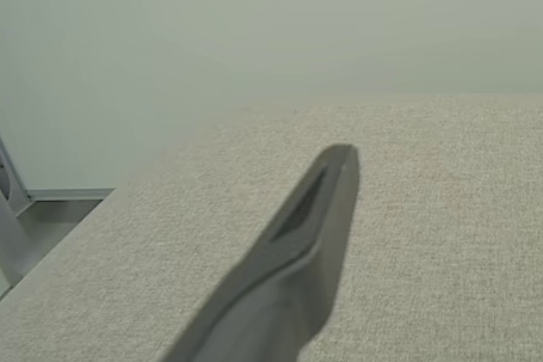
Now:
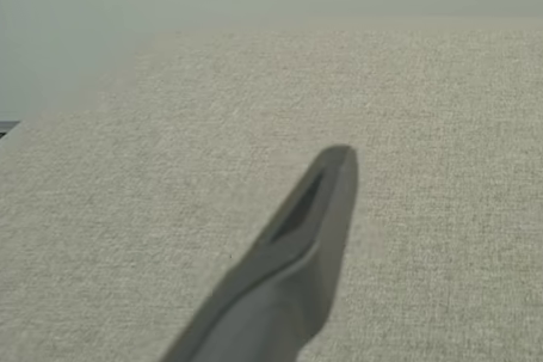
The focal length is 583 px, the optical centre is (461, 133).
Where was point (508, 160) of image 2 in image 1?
[537, 213]
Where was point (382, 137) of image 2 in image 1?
[432, 196]
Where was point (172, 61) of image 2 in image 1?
[247, 134]
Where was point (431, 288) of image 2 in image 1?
[480, 313]
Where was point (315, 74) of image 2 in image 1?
[371, 144]
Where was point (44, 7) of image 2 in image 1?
[111, 86]
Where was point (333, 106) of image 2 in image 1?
[389, 171]
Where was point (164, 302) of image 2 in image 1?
hidden
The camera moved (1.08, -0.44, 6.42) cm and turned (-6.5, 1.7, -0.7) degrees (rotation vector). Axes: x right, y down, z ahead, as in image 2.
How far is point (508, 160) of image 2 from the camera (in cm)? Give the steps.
Match in image 1: (537, 213)
Lens distortion: small
Corrected for the turn = (537, 213) rotated by (6.5, -1.7, 0.7) degrees = (518, 147)
Disparity in y = 147 − 160 = -13 px
Pixels from centre = 147 − 133 = 14 px
Depth = (focal length × move down − pixels from centre × move ahead) / disparity = (583 × (-0.44) − 14 × 6.42) / (-13) = (-256.52 − 89.88) / (-13) = -346.4 / (-13) = 26.6 cm
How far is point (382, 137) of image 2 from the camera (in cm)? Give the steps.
Match in image 1: (432, 196)
Lens distortion: small
Corrected for the turn = (432, 196) rotated by (6.5, -1.7, 0.7) degrees = (414, 129)
Disparity in x = 414 − 382 = 32 px
Pixels from centre = 414 − 461 = -47 px
Depth = (focal length × move right − pixels from centre × move ahead) / disparity = (583 × 1.08 − (-47) × 6.42) / 32 = (629.64 − (-301.74)) / 32 = 931.38 / 32 = 29.1 cm
